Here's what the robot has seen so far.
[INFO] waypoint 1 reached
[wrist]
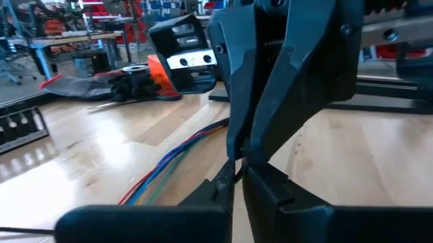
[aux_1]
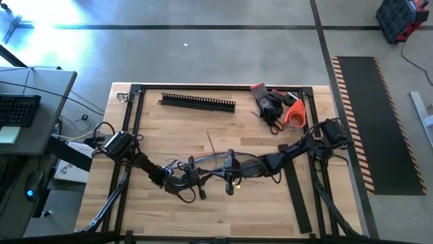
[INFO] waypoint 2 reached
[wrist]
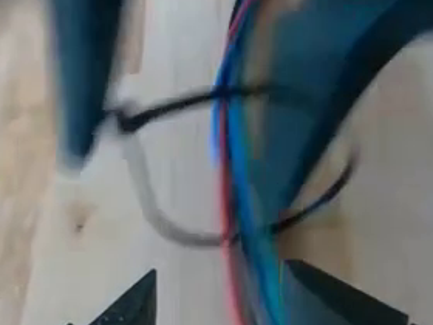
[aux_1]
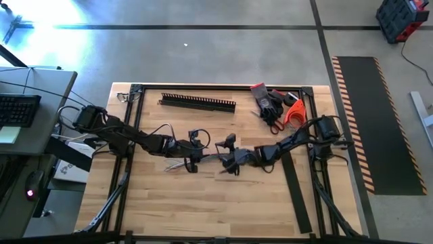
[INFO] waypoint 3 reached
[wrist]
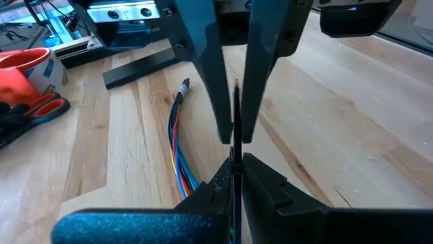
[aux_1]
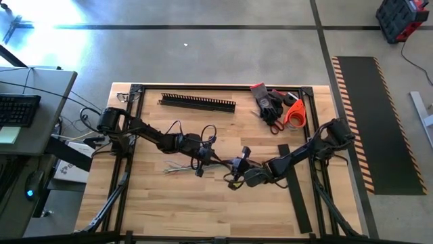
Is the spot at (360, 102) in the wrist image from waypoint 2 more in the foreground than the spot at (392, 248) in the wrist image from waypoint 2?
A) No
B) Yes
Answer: A
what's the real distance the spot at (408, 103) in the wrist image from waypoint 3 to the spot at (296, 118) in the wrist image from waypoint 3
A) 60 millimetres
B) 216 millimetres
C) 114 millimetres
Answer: C
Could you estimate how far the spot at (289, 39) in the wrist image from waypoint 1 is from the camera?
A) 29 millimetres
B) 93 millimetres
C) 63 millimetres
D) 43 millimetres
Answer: B
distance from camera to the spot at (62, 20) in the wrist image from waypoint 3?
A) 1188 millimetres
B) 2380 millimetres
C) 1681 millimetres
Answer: C
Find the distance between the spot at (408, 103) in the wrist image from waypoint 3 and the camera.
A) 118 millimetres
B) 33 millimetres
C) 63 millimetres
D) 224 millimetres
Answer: D
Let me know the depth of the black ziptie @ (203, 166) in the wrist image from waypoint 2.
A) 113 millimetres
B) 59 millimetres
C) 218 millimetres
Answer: C
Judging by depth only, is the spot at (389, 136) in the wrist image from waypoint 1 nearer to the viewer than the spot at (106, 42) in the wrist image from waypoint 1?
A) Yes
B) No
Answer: A
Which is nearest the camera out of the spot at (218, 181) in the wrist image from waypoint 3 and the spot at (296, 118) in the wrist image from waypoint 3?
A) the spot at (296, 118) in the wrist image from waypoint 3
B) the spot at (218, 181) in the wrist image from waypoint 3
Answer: B
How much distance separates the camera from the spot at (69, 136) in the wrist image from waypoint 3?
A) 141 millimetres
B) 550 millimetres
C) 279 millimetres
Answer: C
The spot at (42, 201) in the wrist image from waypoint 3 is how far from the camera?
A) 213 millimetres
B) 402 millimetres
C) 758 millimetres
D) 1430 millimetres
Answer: A
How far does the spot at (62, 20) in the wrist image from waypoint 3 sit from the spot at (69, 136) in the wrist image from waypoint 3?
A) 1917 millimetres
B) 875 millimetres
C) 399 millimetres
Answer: A
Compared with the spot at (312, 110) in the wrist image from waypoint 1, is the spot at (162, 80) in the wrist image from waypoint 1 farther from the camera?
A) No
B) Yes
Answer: B
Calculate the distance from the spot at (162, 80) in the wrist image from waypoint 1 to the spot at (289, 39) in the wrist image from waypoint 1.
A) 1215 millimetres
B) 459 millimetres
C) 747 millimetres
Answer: B
